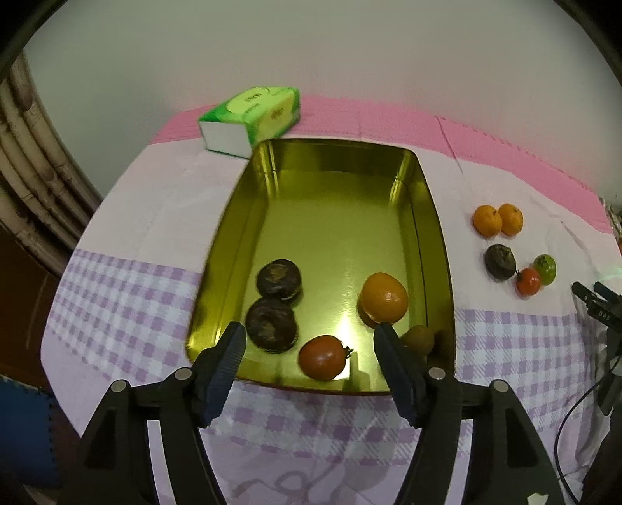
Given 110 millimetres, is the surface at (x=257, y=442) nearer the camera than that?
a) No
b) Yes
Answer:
a)
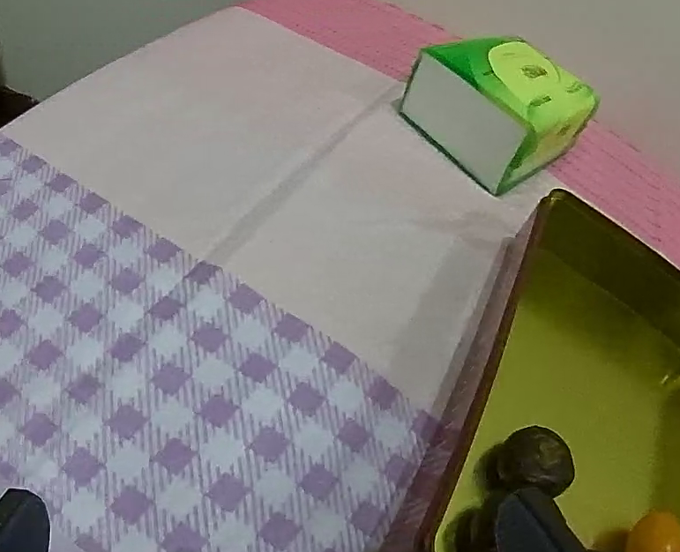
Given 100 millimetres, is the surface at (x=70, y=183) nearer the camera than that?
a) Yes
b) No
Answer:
b)
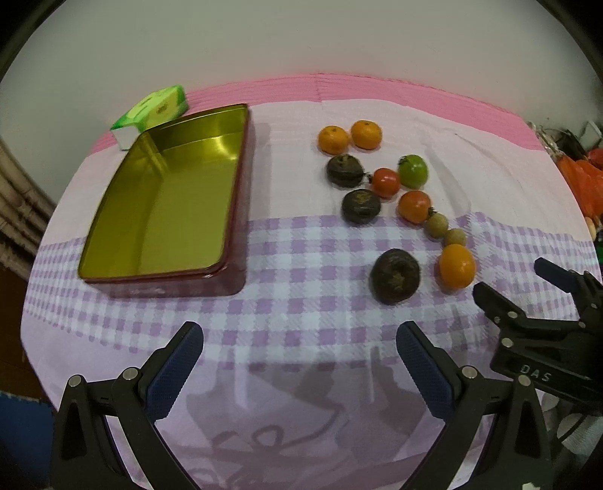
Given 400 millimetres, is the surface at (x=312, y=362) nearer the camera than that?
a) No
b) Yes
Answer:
b)
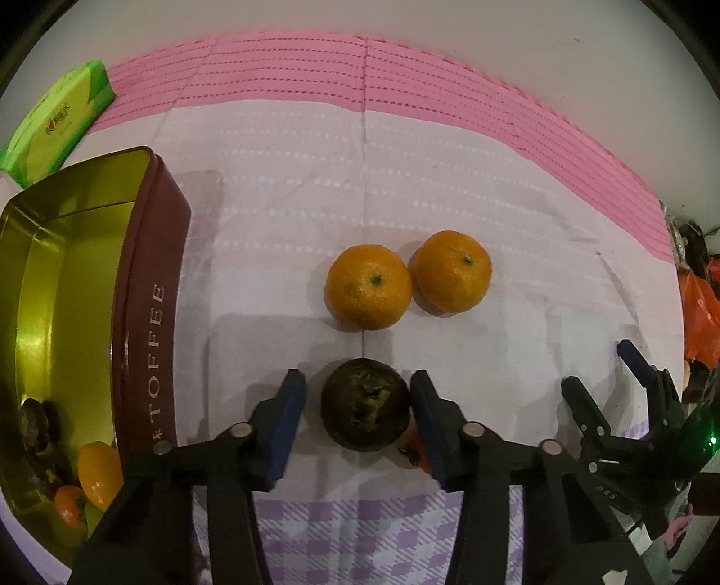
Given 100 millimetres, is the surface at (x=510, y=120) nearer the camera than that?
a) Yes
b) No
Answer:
b)
